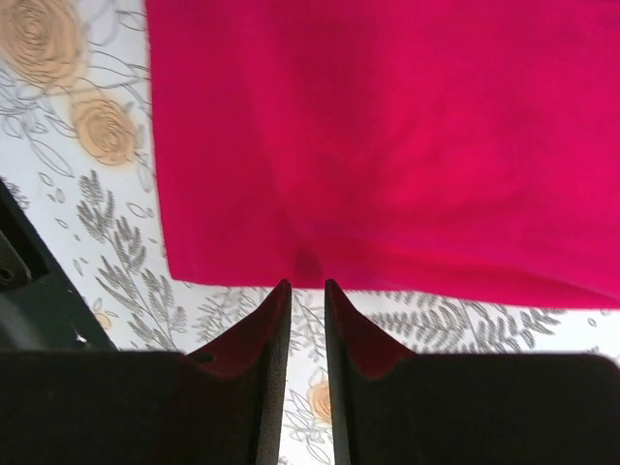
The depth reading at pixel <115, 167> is 0.158m.
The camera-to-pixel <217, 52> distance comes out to 0.131m.
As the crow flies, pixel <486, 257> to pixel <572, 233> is 0.031m.
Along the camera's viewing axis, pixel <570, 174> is 0.132m out.
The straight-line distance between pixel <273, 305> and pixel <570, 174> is 0.112m.
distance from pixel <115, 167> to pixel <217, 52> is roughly 0.066m
